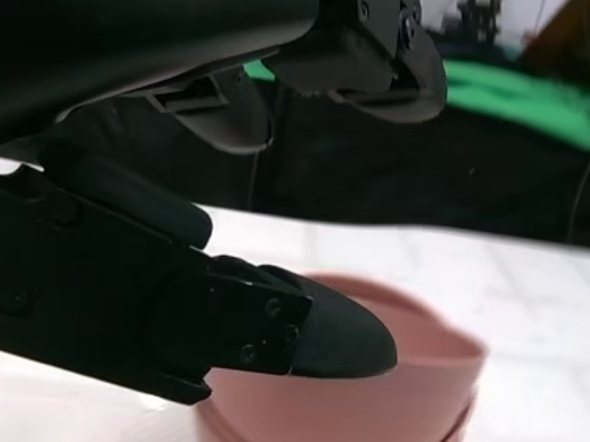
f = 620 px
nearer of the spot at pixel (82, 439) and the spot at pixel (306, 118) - The spot at pixel (82, 439)
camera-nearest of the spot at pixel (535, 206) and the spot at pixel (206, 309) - The spot at pixel (206, 309)
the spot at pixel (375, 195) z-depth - 843 millimeters
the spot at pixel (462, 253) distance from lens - 571 millimeters
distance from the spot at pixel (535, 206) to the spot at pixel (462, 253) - 334 millimeters
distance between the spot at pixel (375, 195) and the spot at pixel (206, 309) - 752 millimeters
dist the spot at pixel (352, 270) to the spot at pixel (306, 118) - 356 millimeters
